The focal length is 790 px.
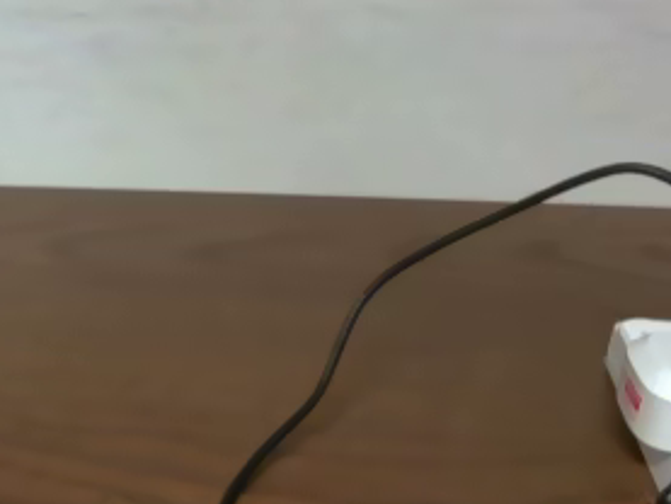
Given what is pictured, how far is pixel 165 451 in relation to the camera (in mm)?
357

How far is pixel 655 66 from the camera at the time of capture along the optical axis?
57.3 centimetres

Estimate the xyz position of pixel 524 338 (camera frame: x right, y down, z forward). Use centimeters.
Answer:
(10.2, 4.8, 44.5)

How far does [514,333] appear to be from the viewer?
0.45 metres

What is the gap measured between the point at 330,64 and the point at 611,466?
13.62 inches

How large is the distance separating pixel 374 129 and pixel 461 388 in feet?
0.85

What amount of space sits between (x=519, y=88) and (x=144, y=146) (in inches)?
11.18

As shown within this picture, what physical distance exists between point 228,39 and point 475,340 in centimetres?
28.8

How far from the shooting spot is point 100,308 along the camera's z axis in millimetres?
471

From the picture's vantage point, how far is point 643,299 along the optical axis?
0.48 meters

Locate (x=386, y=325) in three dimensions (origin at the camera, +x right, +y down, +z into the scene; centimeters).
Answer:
(2.8, 4.3, 45.7)

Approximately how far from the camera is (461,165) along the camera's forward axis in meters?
0.61

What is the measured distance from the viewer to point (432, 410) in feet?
1.28

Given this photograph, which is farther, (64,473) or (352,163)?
(352,163)

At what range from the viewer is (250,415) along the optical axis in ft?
1.25

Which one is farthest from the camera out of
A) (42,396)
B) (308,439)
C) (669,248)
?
(669,248)

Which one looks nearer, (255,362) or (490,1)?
(255,362)
